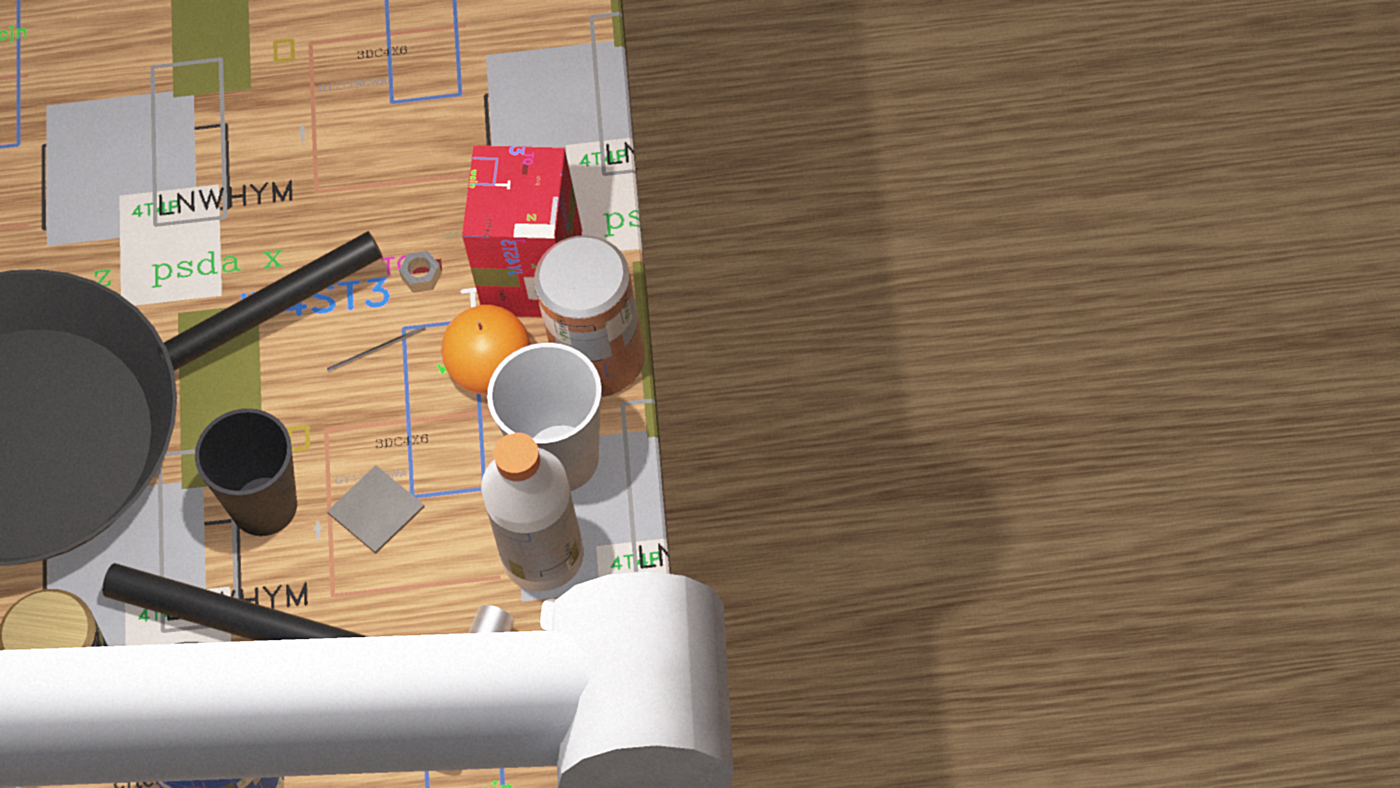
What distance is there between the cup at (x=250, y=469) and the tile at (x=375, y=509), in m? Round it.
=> roughly 0.1 m
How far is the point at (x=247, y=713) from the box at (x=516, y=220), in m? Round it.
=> Roughly 0.6 m.
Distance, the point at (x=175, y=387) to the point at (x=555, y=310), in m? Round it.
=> They're about 0.3 m apart.
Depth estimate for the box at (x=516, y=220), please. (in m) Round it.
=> Somewhere near 2.9 m.
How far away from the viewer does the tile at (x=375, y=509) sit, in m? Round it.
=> That's 2.9 m.
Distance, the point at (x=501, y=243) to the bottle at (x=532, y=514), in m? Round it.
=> approx 0.2 m
